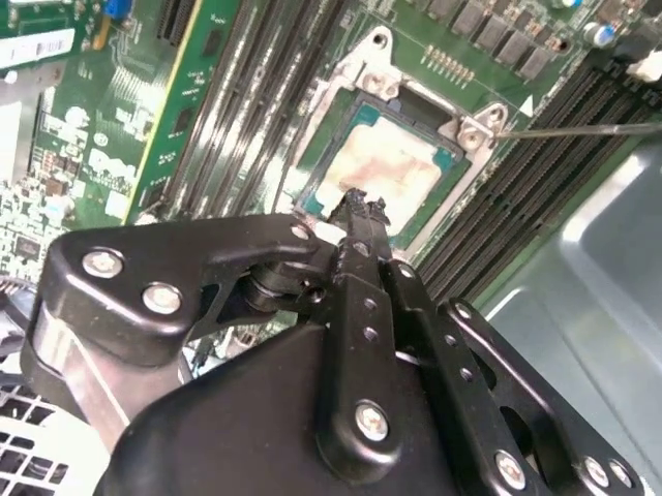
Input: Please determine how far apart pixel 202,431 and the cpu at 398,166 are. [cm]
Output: 13.6 cm
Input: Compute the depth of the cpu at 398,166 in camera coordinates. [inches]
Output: 6.7 in
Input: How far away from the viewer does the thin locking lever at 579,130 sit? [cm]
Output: 13.1 cm
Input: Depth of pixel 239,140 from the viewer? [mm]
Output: 168 mm
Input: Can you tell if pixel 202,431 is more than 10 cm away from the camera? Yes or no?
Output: no
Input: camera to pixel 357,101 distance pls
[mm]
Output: 159 mm
